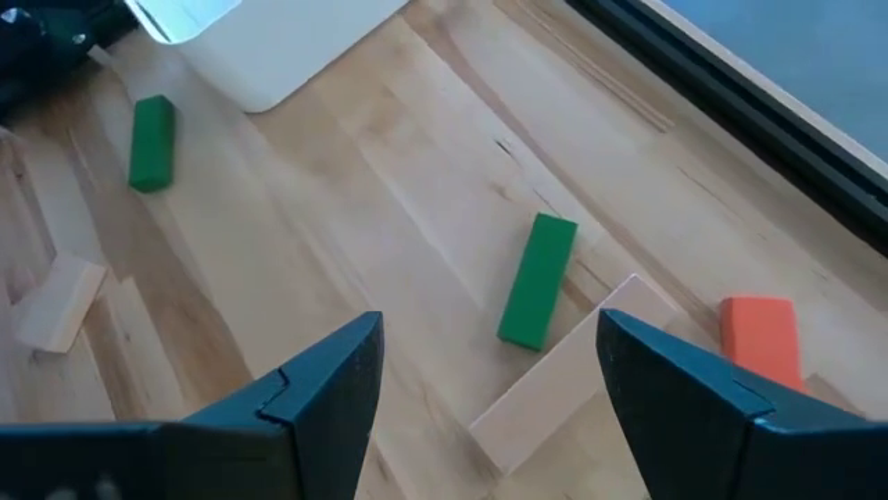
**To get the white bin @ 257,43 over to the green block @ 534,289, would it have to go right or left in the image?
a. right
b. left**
a

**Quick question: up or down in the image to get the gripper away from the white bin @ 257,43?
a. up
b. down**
b

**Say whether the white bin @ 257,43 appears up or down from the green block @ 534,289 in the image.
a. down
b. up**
b

